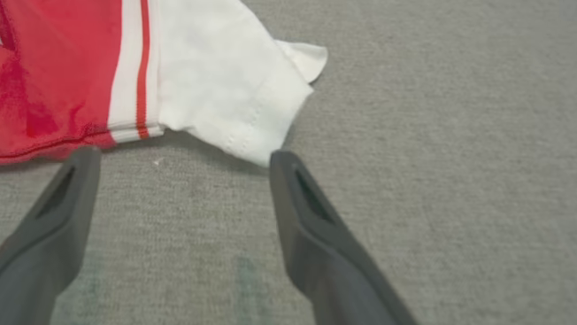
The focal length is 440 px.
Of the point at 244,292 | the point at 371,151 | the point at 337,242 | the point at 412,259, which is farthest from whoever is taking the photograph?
the point at 371,151

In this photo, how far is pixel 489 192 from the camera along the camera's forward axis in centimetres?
18.1

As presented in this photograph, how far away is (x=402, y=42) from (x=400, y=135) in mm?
74

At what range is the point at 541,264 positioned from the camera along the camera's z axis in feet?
0.54

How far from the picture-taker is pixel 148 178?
0.15 meters

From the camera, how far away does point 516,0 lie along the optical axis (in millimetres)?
312

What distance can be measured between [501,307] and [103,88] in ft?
0.49

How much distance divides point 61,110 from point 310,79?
0.348 ft

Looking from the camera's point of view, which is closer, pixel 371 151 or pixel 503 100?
pixel 371 151

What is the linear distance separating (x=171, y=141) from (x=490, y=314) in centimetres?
11.7

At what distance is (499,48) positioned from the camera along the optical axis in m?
0.26

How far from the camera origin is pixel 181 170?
15.2 centimetres

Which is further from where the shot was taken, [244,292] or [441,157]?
[441,157]

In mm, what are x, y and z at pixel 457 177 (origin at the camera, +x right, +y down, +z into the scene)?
(62, 5, 182)

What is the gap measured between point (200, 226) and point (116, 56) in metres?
0.08

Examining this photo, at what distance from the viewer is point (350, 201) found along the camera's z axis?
16.3cm

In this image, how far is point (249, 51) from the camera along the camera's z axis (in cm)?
16.5

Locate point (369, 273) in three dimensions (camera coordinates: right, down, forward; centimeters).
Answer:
(1.3, 1.9, 8.1)

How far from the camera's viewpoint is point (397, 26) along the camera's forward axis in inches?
10.00

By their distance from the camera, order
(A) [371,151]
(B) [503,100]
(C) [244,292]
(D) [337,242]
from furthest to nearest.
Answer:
(B) [503,100]
(A) [371,151]
(C) [244,292]
(D) [337,242]

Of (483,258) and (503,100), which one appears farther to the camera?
(503,100)

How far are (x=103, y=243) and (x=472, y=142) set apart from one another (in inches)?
6.00

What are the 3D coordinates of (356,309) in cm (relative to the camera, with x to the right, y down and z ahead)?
(1.0, 2.4, 7.6)
